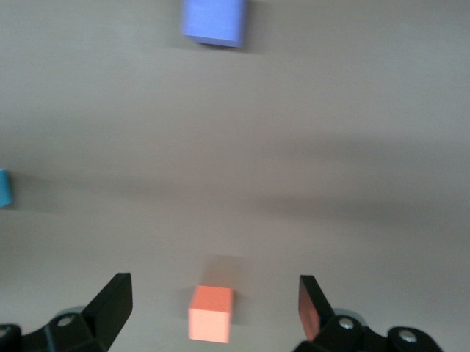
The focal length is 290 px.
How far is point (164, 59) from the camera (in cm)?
39.0
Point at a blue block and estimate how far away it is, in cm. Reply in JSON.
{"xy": [5, 191], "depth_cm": 46.7}
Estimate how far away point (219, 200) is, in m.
0.450
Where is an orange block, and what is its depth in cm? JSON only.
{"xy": [209, 312], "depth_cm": 45.0}
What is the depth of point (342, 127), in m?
0.400
